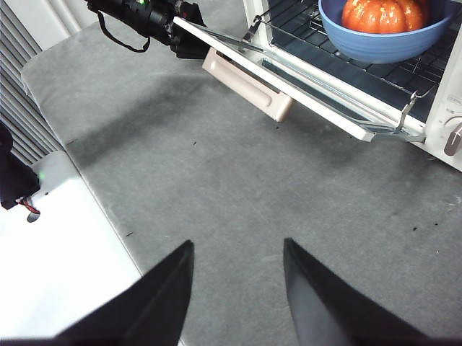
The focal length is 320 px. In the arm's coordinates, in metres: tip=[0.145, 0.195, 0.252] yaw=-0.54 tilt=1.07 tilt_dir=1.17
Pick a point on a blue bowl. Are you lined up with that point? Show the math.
Blue bowl: at (376, 45)
Spot straight below the gripper: below the image
Error right in the image ≈ 0.117 m
Error up in the image ≈ 0.244 m
Image right, in the arm's axes = (cos(yaw), sin(yaw)) = (cos(-0.54), sin(-0.54)) = (0.858, -0.514)
Image up, in the arm's axes = (-sin(yaw), cos(yaw)) = (0.514, 0.858)
Move = error right · image right + error up · image up = 0.117 · (0.858, -0.514) + 0.244 · (0.514, 0.858) = (0.226, 0.149) m
Goal = tip + move = (0.145, 0.195) + (0.226, 0.149) = (0.371, 0.344) m
Distance to move = √(0.226² + 0.149²) = 0.271 m
Lined up (within 0.02 m)? 0.271 ≥ 0.02, so no
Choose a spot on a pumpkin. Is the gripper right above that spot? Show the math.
Pumpkin: at (383, 15)
Spot straight below the gripper: below the image
Error right in the image ≈ 0.129 m
Error up in the image ≈ 0.270 m
Image right, in the arm's axes = (cos(yaw), sin(yaw)) = (cos(-0.54), sin(-0.54)) = (0.858, -0.514)
Image up, in the arm's axes = (-sin(yaw), cos(yaw)) = (0.514, 0.858)
Move = error right · image right + error up · image up = 0.129 · (0.858, -0.514) + 0.270 · (0.514, 0.858) = (0.249, 0.165) m
Goal = tip + move = (0.145, 0.195) + (0.249, 0.165) = (0.394, 0.360) m
Distance to move = √(0.249² + 0.165²) = 0.299 m
Lined up (within 0.02 m)? 0.299 ≥ 0.02, so no
